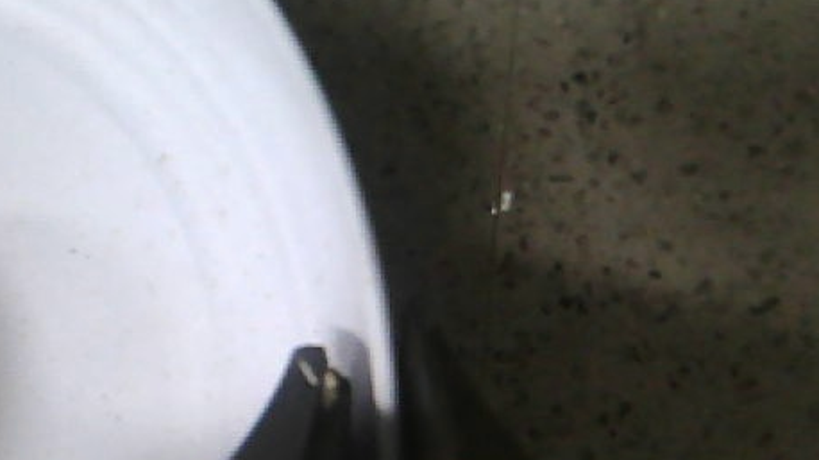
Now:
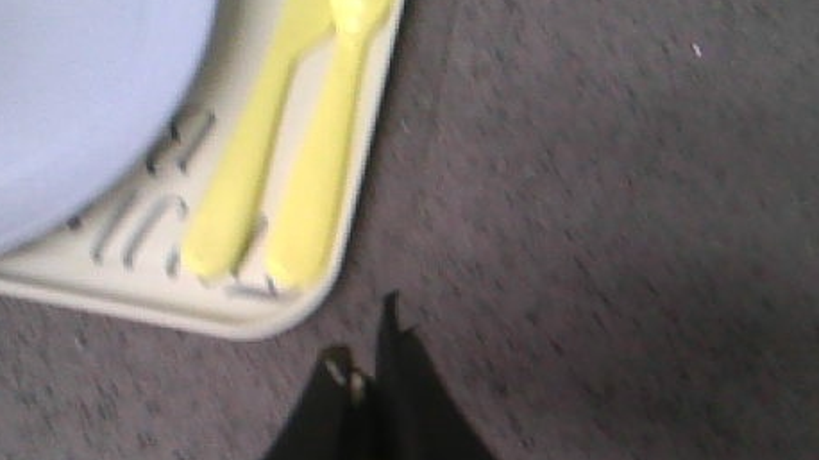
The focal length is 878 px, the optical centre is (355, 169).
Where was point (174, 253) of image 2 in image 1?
out of view
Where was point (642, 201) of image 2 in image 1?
out of view
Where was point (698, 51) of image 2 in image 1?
out of view
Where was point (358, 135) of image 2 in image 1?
out of view
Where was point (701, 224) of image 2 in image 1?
out of view
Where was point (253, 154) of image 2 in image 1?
out of view
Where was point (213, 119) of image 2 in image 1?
out of view
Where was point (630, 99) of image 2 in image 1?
out of view
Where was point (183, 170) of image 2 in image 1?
out of view
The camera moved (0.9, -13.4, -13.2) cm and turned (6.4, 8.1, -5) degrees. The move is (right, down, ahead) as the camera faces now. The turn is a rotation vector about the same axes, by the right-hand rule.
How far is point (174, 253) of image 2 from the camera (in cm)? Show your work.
In image 1: out of view, so can't triangulate
Estimated depth ≈ 31.9 cm
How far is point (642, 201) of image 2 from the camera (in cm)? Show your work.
In image 1: out of view, so can't triangulate
Estimated depth ≈ 31.4 cm
